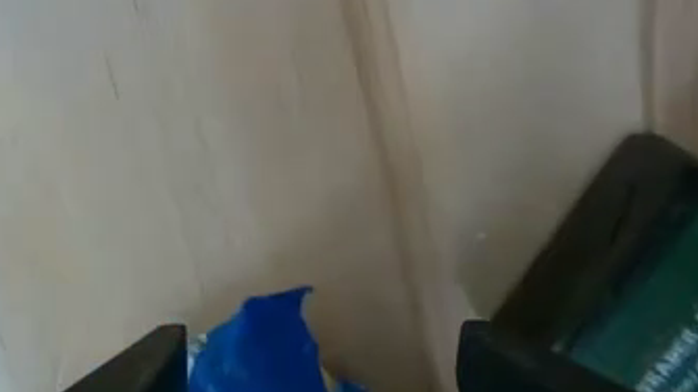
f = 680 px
<question>From where this photo was taken, how far away is point [290, 126]?</question>
<answer>151 mm.</answer>
<question>Estimate how far from the lens point [36, 317] is.</question>
<answer>165 mm.</answer>
<question>What's the 3D distance point [355, 61] to point [36, 317]?</question>
<answer>103 mm.</answer>
<question>How far is point [494, 21] from where the picture was taken?</question>
<answer>146 mm.</answer>
<question>How far is point [144, 267] from where the picture was taken?</question>
<answer>161 mm.</answer>
<question>In this photo, does point [517, 157] lie less than 90 mm from the point the shot was taken from? Return a boolean.</question>
<answer>False</answer>
